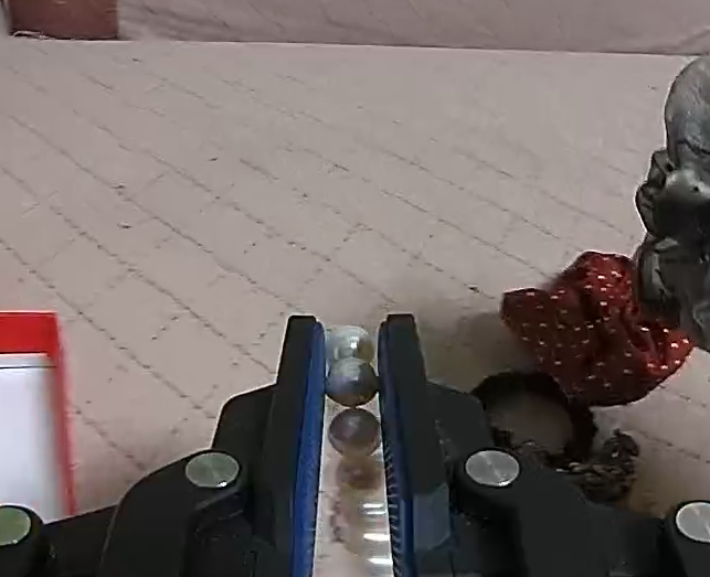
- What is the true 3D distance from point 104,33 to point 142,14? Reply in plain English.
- Around 3.5 cm.
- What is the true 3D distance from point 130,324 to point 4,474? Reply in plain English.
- Around 9.1 cm.
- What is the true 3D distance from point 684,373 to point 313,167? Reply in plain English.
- Around 23.3 cm.
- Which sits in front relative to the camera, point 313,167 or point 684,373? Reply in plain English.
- Point 684,373 is nearer the lens.
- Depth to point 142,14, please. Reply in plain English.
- I'd estimate 49.0 cm.
